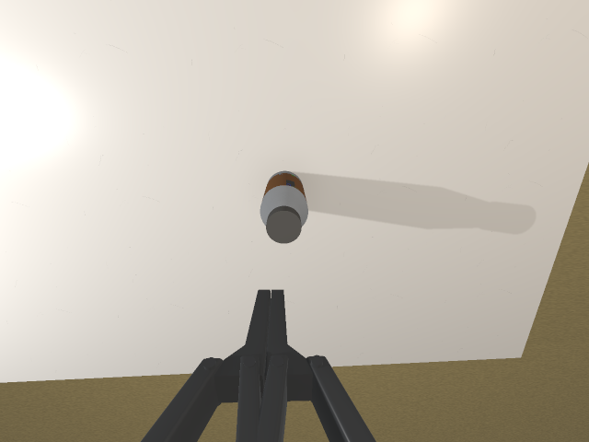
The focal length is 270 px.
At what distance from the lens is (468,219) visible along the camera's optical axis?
14.69 inches

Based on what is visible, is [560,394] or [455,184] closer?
[455,184]

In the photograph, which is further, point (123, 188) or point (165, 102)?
point (123, 188)

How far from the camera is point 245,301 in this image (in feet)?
1.349

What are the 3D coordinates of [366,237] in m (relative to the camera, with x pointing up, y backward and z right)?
(-0.022, -0.378, 0.101)

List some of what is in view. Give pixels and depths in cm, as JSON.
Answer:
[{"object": "bottle", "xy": [284, 207], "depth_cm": 23.0}]

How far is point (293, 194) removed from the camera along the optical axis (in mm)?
253

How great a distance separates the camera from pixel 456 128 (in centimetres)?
33.0

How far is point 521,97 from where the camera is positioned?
0.320 m

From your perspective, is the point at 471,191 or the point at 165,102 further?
the point at 471,191

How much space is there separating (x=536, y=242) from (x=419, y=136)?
0.242 m

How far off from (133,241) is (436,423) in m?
1.828

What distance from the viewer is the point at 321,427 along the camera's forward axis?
146.2 cm

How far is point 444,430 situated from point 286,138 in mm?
1907

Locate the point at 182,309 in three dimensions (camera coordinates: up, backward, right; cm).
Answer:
(-13.5, -41.3, -17.0)

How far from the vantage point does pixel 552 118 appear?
32.9 cm

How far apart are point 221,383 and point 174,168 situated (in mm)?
294

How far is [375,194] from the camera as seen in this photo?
1.171 ft
